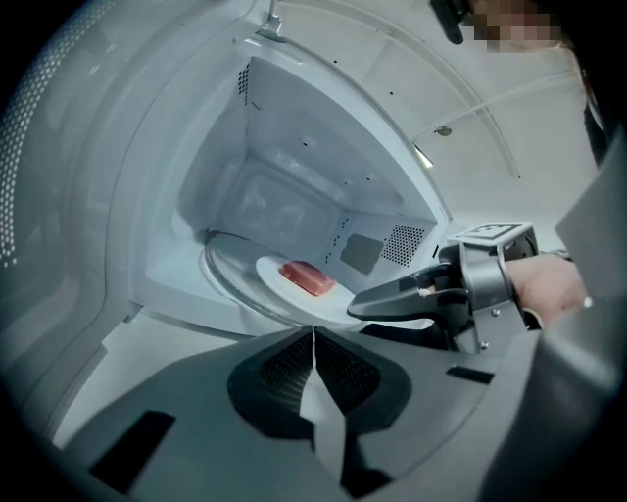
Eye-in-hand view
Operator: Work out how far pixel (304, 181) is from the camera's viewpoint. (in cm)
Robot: 32.1 centimetres
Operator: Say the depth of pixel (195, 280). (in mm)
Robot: 101 millimetres
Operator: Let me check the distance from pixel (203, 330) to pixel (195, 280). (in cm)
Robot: 5.2 centimetres
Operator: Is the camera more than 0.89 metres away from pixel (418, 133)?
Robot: Yes
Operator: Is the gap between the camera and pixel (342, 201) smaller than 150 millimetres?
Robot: No
